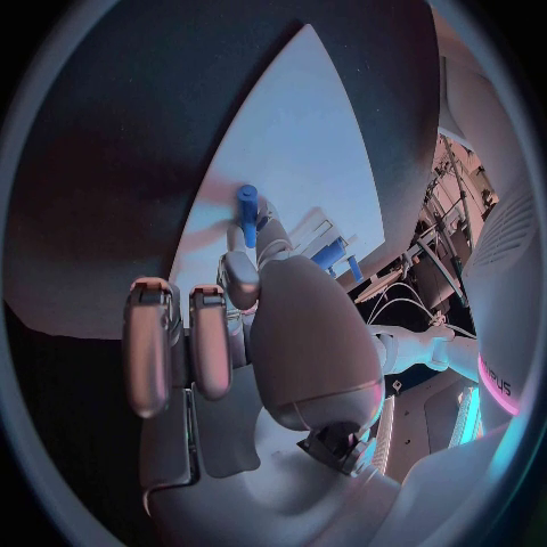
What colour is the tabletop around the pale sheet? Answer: Black or very dark
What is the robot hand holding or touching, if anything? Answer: A blue cylindrical object
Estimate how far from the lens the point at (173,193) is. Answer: approximately 3.5 inches
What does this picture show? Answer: A grey robot hand holds a blue cylindrical piece over a pale sheet on a dark table, with more blue pieces nearby and part of a robot's body at the right.
